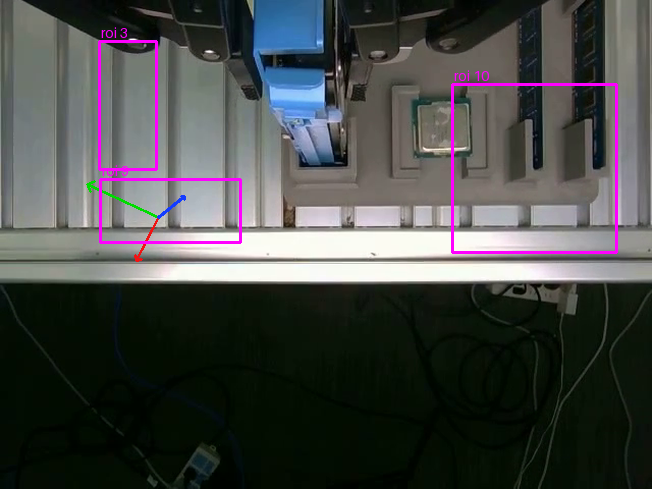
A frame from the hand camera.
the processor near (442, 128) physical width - 3.6cm
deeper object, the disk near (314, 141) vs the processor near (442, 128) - The processor
